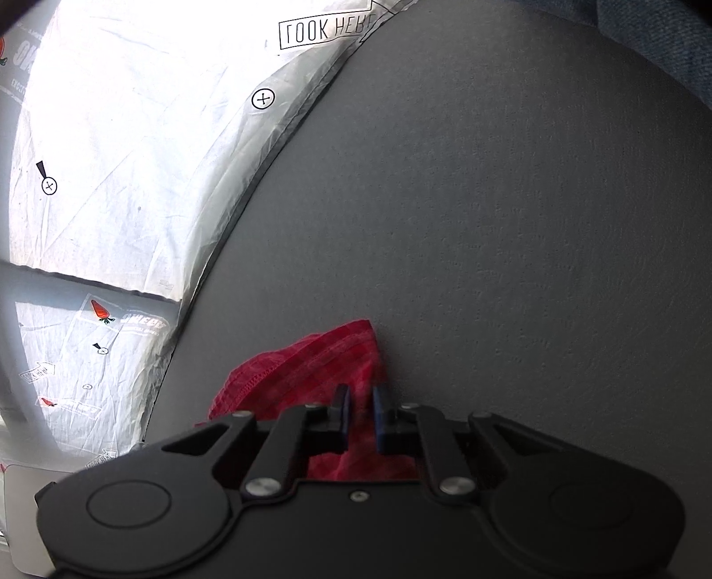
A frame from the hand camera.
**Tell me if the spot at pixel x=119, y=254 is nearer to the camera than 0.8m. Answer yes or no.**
yes

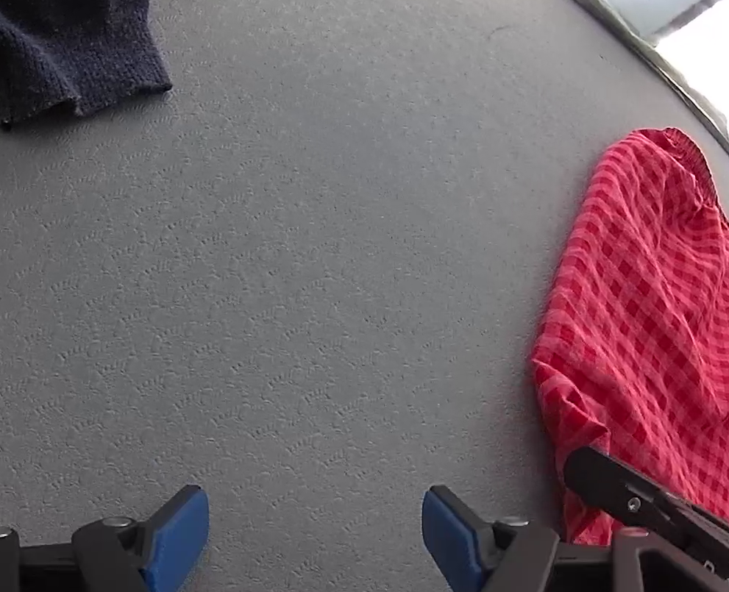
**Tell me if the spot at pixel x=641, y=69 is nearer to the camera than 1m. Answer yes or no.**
yes

